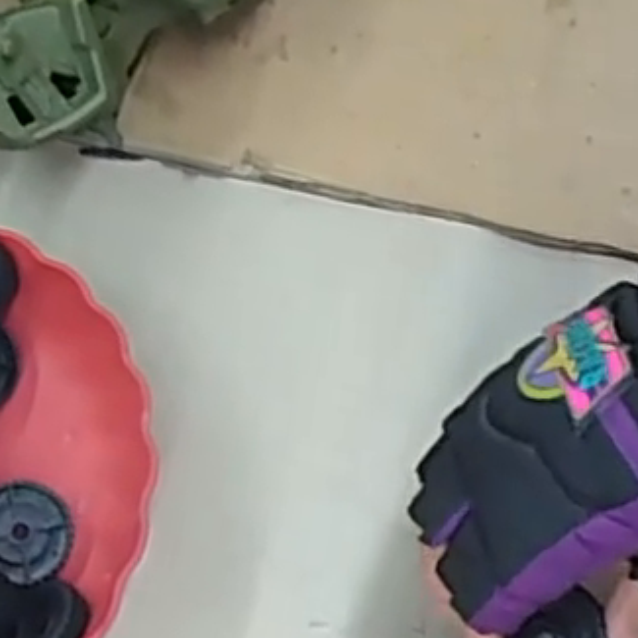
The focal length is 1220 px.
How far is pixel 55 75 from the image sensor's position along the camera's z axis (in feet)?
1.860

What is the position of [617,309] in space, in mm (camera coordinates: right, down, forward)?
(100, -3, 411)

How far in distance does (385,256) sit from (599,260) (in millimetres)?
102

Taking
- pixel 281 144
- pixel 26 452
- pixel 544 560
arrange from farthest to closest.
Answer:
pixel 281 144, pixel 26 452, pixel 544 560

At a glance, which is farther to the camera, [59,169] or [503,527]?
[59,169]

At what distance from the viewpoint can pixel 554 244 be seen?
1.909 feet

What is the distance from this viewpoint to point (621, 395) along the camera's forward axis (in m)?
0.380

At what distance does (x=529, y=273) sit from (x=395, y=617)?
0.179 metres

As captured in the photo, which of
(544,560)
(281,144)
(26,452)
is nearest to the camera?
(544,560)

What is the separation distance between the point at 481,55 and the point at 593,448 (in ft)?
0.989

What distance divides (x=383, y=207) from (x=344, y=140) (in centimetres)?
4.0

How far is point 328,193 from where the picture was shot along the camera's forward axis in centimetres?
59.9

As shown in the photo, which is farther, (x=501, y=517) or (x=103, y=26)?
(x=103, y=26)

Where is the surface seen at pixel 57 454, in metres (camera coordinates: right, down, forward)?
(-0.117, 0.061, 0.547)

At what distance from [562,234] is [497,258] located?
0.032 meters

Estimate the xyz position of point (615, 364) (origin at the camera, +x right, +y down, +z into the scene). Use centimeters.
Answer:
(9.4, 1.4, 38.6)

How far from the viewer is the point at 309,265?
60.2 cm

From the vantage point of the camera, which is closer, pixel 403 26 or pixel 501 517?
pixel 501 517

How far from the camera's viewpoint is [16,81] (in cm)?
55.3

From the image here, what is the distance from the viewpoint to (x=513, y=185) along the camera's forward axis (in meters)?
0.592

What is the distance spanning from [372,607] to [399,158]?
219 millimetres

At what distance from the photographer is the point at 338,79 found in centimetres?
62.0

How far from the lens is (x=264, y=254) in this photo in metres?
0.607
